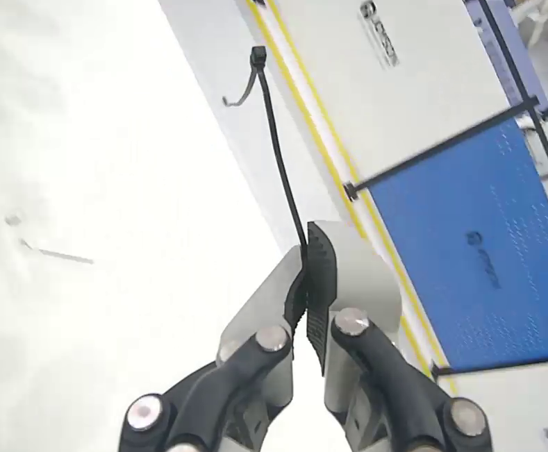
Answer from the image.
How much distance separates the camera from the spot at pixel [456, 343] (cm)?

about 212.2 cm

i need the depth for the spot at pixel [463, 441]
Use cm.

about 6.3 cm

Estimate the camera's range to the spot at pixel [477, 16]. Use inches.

about 58.8 in

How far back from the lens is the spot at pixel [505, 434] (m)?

about 2.079 m

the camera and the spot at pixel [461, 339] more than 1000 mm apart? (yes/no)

yes

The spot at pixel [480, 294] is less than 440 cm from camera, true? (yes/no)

yes

